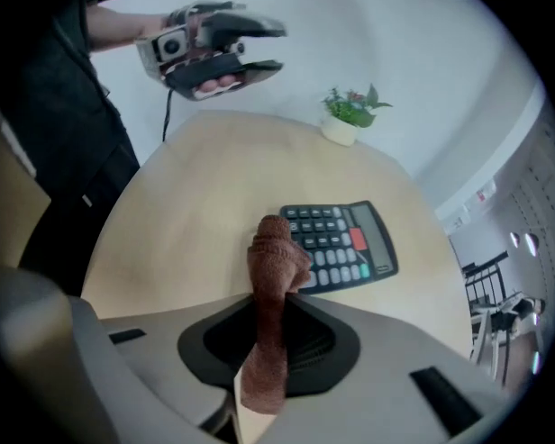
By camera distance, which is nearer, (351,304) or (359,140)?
(351,304)

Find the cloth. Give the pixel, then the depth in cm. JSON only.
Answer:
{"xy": [273, 264], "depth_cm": 9.5}

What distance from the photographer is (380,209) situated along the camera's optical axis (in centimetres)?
26.8

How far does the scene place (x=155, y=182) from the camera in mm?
170

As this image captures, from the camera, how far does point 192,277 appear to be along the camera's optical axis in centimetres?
12.0

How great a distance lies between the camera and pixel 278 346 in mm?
79

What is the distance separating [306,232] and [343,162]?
0.968 feet

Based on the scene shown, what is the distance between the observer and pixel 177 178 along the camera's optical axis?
18.3cm

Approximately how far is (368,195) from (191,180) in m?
0.362

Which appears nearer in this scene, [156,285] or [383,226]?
[156,285]

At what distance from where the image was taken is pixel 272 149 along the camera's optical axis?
0.948ft

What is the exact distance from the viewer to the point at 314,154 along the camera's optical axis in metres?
0.322

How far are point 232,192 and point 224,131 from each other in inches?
9.07

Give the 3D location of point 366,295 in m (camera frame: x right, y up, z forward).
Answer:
(0.120, -0.099, 0.151)

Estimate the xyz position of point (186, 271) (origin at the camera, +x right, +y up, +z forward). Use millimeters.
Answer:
(-96, -52, 122)

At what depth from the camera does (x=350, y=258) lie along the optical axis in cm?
14.6

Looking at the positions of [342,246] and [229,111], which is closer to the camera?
[342,246]

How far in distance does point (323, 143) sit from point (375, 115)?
22.4cm
